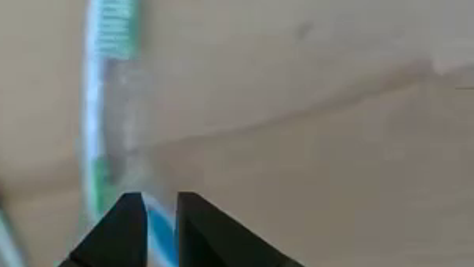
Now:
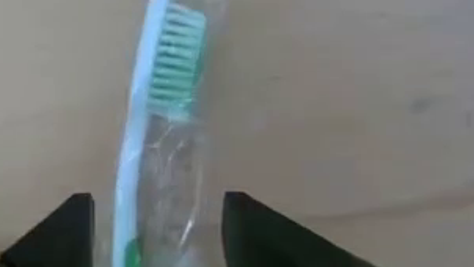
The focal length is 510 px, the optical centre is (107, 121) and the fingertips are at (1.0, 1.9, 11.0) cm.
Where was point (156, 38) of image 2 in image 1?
[100, 0]
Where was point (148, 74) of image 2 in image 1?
[97, 27]
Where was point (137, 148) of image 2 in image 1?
[96, 85]
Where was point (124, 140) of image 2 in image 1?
[86, 78]
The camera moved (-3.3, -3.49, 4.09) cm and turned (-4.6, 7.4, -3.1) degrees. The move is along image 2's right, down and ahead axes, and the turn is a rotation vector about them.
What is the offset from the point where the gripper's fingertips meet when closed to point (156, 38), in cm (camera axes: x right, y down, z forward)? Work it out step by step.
Match in image 1: (100, 0)
Lens distortion: small
With the camera's turn undone = (100, 0) rotated by (4.6, -7.4, 3.1) degrees = (41, -48)
Disparity in x = 41 − 156 = -115 px
Pixels from centre = 41 − 107 = -66 px
Depth = (focal length × move right − pixels from centre × move ahead) ÷ disparity = (510 × (-3.3) − (-66) × 4.09) ÷ (-115) = (-1683 − (-269.94)) ÷ (-115) = -1413.06 ÷ (-115) = 12.3 cm
Right of the camera = (x − centre x) × depth ÷ focal length = (156 − 107) × 12.3 ÷ 510 = 1.2 cm
Down from the camera = (y − centre y) × depth ÷ focal length = (38 − 121) × 12.3 ÷ 510 = -2.0 cm
From the fingertips = (right, down, depth) − fingertips = (1.2, -2.0, 12.3) − (1.0, 1.9, 11.0) = (0.2, -3.9, 1.3) cm
Between the fingers? no
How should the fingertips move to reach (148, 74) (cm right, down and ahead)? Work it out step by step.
Match in image 1: (97, 27)
Lens distortion: small
With the camera's turn undone = (97, 27) rotated by (4.6, -7.4, 3.1) degrees = (36, -20)
Disparity in x = 36 − 148 = -112 px
Pixels from centre = 36 − 107 = -71 px
Depth = (focal length × move right − pixels from centre × move ahead) ÷ disparity = (510 × (-3.3) − (-71) × 4.09) ÷ (-112) = (-1683 − (-290.39)) ÷ (-112) = -1392.61 ÷ (-112) = 12.4 cm
Right of the camera = (x − centre x) × depth ÷ focal length = (148 − 107) × 12.4 ÷ 510 = 1.0 cm
Down from the camera = (y − centre y) × depth ÷ focal length = (74 − 121) × 12.4 ÷ 510 = -1.1 cm
From the fingertips = (right, down, depth) − fingertips = (1.0, -1.1, 12.4) − (1.0, 1.9, 11.0) = (0.0, -3.0, 1.4) cm
Between the fingers? no
